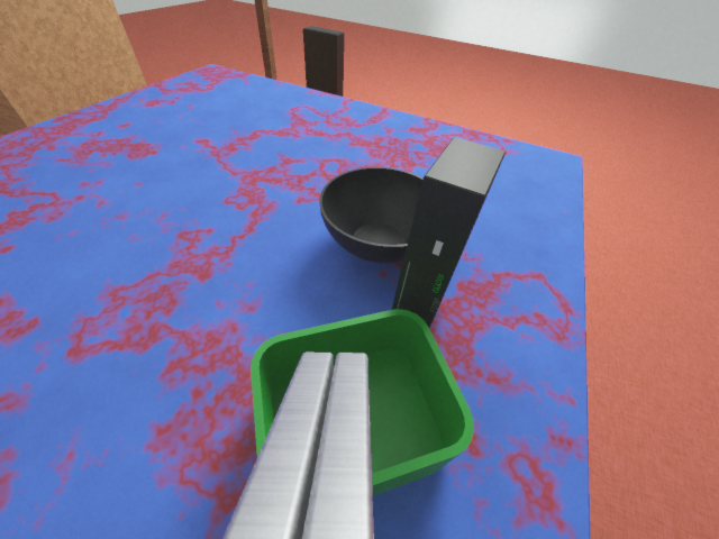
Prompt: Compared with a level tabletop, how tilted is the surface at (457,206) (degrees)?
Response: 90 deg

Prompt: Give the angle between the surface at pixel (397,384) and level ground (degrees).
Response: 0 deg

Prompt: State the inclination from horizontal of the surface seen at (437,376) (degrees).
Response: 90 deg

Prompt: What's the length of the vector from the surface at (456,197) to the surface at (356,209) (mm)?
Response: 217mm

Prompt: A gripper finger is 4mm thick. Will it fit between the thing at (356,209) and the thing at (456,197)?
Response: yep

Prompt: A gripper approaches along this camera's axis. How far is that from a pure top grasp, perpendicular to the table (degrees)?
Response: 42 deg

